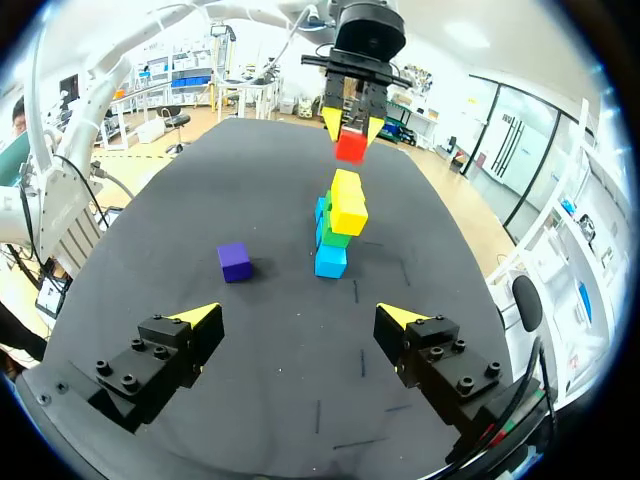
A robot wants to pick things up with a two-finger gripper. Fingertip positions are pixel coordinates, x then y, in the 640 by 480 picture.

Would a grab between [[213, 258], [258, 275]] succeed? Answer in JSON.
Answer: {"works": true}

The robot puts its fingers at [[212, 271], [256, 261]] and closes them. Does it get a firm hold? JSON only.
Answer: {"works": true}

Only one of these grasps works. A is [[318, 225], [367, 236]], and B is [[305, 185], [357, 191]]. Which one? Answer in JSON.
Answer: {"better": "A", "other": "off_balance"}

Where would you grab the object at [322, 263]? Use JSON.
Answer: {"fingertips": [[313, 219], [371, 226]]}

